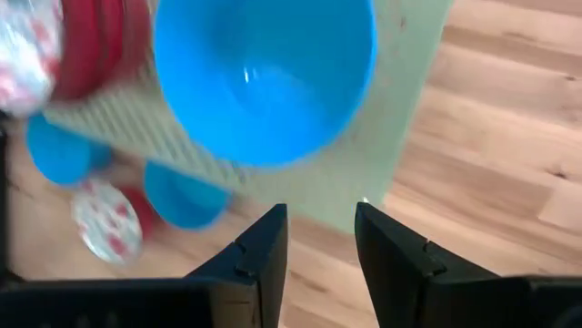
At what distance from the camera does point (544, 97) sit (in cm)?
27.1

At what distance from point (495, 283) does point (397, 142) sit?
0.513ft

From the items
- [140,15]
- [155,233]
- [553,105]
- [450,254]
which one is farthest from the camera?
[155,233]

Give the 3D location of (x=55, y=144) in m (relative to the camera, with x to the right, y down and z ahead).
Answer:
(-0.363, -0.031, 0.441)

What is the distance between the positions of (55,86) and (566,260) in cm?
44.8

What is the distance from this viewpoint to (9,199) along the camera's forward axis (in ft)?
1.812

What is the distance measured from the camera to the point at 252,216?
1.288 feet

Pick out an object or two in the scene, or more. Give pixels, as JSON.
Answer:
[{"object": "blue bowl", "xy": [264, 77]}]

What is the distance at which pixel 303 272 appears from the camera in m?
0.386

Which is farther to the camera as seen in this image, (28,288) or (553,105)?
(553,105)

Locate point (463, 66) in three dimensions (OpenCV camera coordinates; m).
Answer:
(0.165, -0.096, 0.286)

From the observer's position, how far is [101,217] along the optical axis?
0.447 m

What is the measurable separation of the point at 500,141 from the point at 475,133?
2.4cm

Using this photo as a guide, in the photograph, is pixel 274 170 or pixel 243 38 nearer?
pixel 243 38

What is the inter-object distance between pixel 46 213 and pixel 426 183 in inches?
24.93

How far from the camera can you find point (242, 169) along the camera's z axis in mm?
227

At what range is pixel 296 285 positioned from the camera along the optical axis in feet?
1.291

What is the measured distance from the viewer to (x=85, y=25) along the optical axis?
15.3 centimetres
